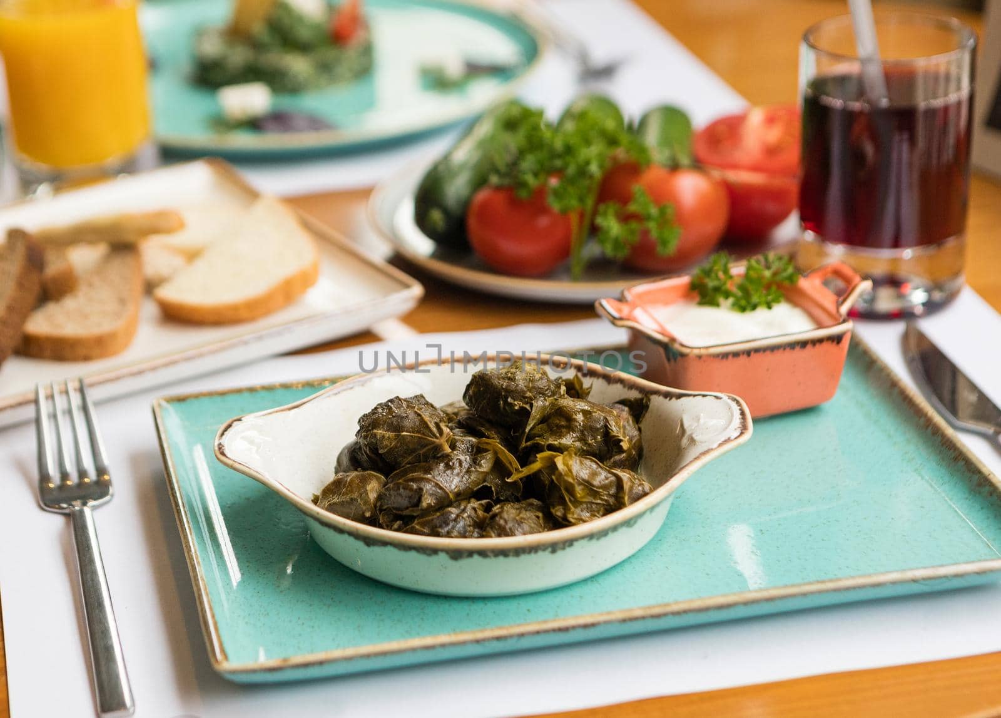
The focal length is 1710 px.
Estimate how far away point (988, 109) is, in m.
0.951
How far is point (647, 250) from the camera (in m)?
0.811
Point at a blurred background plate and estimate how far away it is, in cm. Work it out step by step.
Position in the image: (507, 285)
Edge pixels: (371, 225), (792, 250)
Span in pixels = √((792 - 371)² + (250 - 225)²) = 422 px
Actual span ≈ 20.7 cm
Distance = focal length · actual span / span in pixels = 1710 · 20.7 / 422 = 83.9 cm
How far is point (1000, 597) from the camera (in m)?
0.601
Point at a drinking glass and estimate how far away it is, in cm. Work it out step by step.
Position in the image: (888, 159)
Edge pixels: (888, 12), (891, 315)
Span in pixels = √((891 - 888)² + (315 - 12)²) = 303 px
Actual span ≈ 13.7 cm
Distance = focal length · actual span / span in pixels = 1710 · 13.7 / 303 = 77.3 cm
